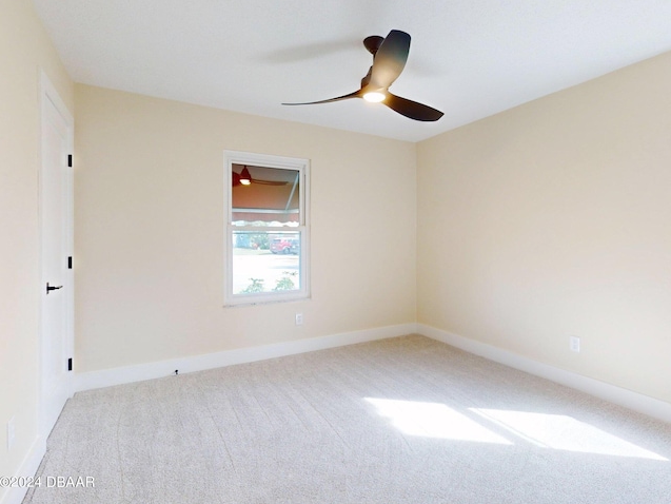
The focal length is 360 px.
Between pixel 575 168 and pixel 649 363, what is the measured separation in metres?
1.53

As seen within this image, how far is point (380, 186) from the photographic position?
4372mm

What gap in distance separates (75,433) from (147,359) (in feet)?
3.00

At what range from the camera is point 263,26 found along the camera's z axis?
2.13m

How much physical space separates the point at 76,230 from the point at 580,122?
13.5 feet

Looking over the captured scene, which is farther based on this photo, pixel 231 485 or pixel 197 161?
pixel 197 161

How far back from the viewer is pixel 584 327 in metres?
2.90

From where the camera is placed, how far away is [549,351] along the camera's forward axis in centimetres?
315

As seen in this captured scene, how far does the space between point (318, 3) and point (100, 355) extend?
3.05 m

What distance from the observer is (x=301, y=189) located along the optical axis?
394cm

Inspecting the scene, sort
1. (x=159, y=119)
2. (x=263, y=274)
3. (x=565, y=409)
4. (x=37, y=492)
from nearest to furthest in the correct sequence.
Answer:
(x=37, y=492) < (x=565, y=409) < (x=159, y=119) < (x=263, y=274)

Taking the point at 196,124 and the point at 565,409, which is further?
the point at 196,124

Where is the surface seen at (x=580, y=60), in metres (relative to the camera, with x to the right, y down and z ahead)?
(1.70, -1.32, 2.49)

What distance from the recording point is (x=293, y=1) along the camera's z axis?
1.90 meters

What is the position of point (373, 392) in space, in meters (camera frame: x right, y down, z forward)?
(0.30, 1.13, 2.89)

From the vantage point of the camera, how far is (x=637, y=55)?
242 cm

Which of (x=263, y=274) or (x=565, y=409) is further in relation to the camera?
(x=263, y=274)

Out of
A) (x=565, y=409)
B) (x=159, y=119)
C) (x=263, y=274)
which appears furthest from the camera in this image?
(x=263, y=274)

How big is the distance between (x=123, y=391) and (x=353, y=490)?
2.11m

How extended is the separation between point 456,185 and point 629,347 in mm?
2160

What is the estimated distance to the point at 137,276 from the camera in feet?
10.2

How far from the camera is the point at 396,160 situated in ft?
14.7

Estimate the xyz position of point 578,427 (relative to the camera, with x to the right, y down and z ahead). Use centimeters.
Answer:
(158, 114, 234)
